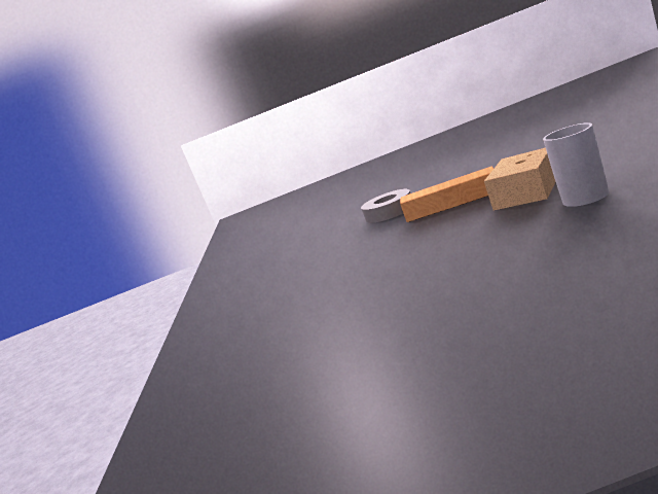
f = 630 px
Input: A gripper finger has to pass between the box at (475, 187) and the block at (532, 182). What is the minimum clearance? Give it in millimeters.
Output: 6 mm
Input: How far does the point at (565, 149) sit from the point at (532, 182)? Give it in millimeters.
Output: 74 mm
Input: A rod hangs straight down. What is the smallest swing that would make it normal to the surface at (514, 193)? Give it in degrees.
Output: 90°
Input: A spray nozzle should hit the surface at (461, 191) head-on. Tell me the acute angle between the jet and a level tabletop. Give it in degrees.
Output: 0°
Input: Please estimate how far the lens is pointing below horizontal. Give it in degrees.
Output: 14°
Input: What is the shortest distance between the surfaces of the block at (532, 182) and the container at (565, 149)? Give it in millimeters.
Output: 24 mm
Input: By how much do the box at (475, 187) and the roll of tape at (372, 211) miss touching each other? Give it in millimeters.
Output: 19 mm
